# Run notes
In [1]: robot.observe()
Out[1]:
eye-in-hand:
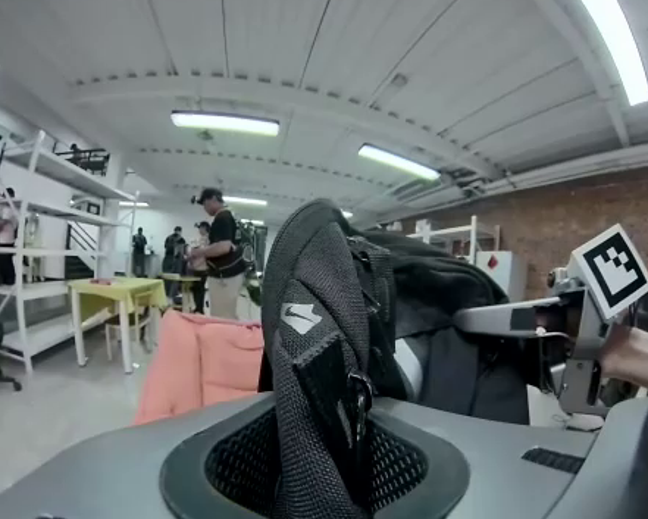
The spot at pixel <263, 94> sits 199 cm from the camera.
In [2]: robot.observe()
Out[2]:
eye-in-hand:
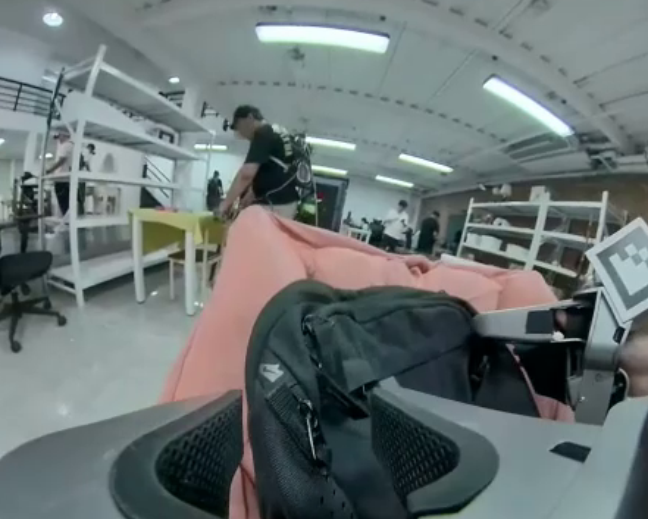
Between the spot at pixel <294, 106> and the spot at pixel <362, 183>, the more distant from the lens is the spot at pixel <362, 183>.
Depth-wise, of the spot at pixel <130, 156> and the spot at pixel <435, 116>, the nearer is the spot at pixel <435, 116>.
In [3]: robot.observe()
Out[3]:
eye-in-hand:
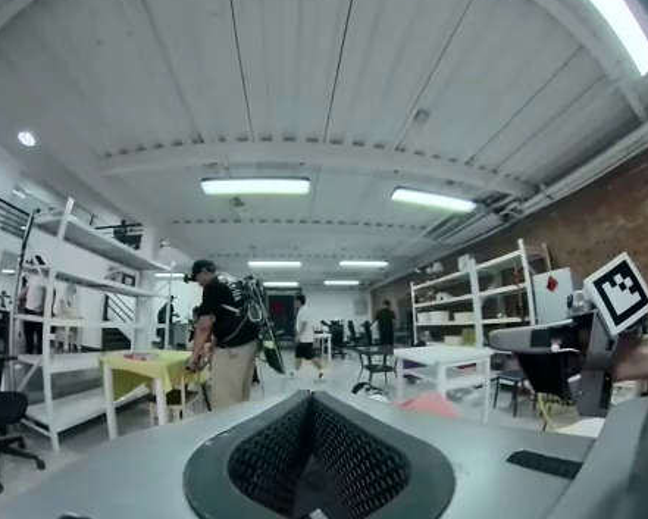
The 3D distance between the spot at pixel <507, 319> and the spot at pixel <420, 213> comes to 222 cm.
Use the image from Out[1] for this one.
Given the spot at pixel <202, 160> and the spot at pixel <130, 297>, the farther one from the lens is the spot at pixel <202, 160>.
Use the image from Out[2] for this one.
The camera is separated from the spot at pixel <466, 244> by 432 cm.
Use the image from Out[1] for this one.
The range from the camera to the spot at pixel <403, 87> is 194 cm.
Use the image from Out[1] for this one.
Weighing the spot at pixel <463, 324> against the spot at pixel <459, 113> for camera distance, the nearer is the spot at pixel <463, 324>.
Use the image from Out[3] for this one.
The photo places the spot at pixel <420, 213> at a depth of 387 cm.
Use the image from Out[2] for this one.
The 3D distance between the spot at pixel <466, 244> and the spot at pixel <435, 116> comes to 256 cm.
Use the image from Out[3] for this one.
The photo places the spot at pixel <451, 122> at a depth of 197 cm.
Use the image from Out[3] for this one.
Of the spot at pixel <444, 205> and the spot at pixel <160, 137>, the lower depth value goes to the spot at pixel <160, 137>.
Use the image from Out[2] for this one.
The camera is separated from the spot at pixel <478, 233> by 446 cm.
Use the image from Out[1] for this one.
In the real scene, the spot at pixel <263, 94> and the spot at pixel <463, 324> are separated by 263 cm, point to point.
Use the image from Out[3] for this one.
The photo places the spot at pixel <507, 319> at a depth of 256 cm.
